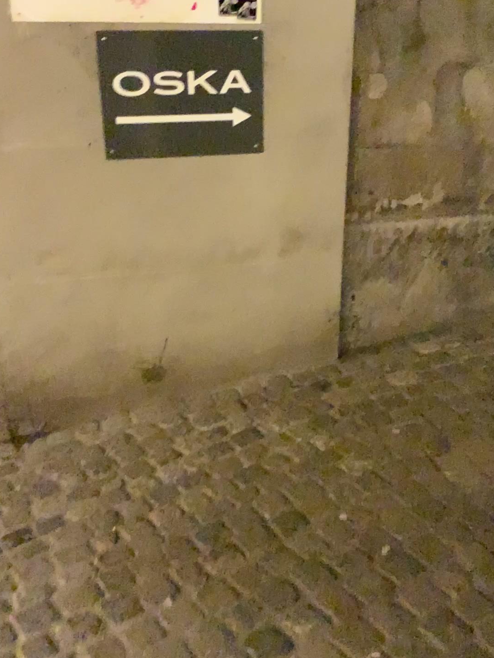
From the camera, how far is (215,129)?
2569 mm

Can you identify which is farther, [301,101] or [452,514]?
[301,101]

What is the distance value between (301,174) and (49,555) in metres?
1.58

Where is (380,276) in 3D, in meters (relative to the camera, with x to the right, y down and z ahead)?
(0.56, -0.22, 3.07)

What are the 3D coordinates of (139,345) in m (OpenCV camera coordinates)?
(-0.41, 0.06, 2.77)

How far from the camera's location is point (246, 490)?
230 cm

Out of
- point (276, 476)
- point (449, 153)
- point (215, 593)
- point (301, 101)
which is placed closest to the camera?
point (215, 593)

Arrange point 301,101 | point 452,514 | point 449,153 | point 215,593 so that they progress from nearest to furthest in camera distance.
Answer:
point 215,593 < point 452,514 < point 301,101 < point 449,153

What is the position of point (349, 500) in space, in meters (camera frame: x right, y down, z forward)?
(0.31, 0.52, 2.21)

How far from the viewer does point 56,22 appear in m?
2.30

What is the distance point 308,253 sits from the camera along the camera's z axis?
9.36 feet

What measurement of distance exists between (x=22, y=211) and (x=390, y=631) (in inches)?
68.2

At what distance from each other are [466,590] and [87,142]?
70.4 inches

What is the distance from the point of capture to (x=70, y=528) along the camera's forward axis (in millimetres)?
2189

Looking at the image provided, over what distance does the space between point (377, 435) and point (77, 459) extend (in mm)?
1051

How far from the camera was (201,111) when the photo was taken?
2536 millimetres

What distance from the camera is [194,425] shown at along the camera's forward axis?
107 inches

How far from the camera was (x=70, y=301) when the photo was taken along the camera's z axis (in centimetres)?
264

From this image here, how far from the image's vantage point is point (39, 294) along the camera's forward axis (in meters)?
2.60

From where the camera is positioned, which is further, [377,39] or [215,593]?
[377,39]

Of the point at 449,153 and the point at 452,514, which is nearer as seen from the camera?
the point at 452,514

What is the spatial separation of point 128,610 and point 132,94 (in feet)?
5.26

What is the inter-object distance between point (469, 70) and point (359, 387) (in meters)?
1.32
